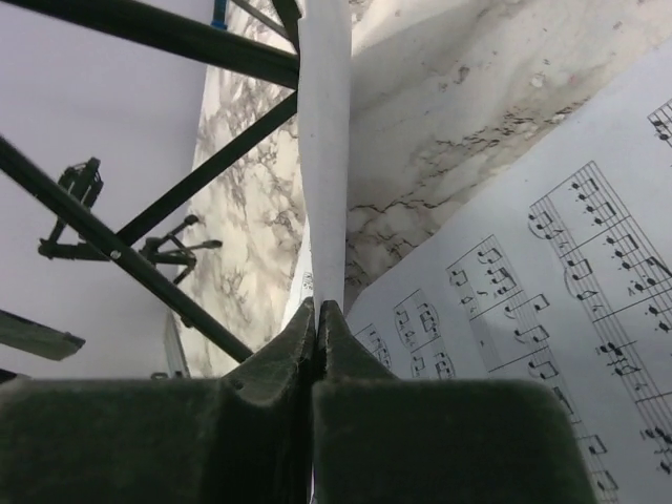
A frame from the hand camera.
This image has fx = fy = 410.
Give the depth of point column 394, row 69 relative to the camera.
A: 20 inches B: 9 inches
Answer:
B
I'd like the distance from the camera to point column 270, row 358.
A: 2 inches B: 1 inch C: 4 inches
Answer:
C
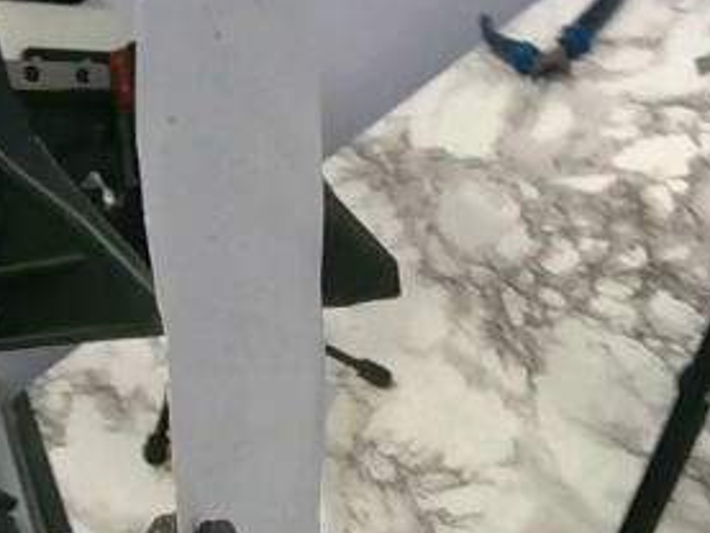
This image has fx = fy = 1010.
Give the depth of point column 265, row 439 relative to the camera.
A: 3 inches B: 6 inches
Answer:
B
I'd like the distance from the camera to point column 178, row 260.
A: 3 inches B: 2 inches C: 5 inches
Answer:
C
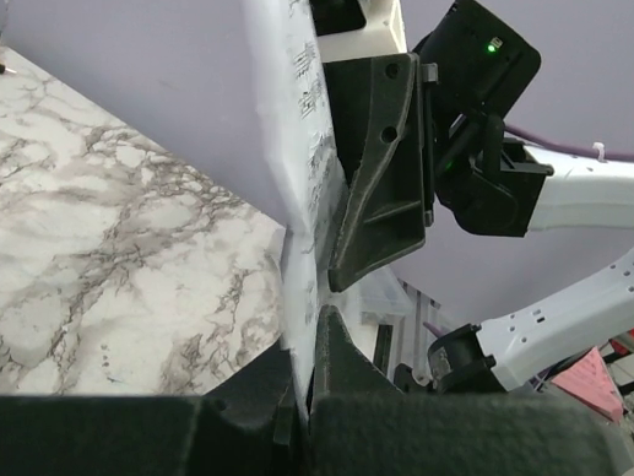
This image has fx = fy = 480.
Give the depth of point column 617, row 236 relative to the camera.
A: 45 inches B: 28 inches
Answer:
B
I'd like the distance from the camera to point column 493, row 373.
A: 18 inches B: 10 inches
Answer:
A
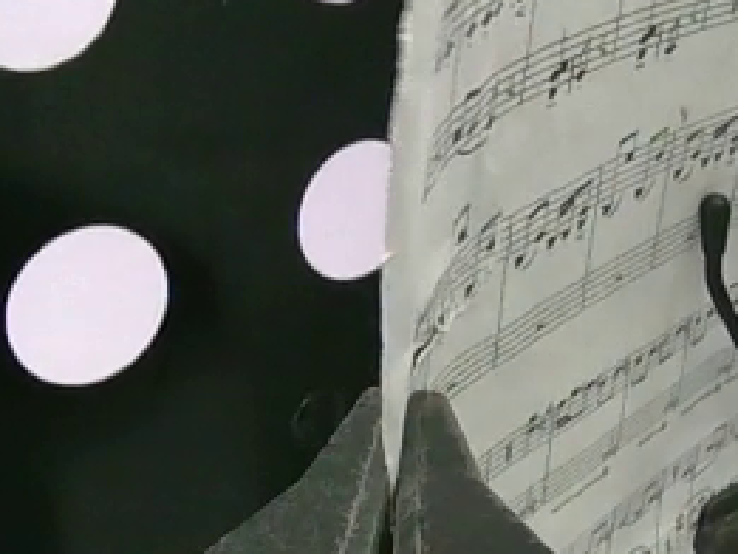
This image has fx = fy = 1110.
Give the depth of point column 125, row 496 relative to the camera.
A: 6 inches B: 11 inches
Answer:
A
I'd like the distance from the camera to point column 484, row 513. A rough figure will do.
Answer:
4 inches
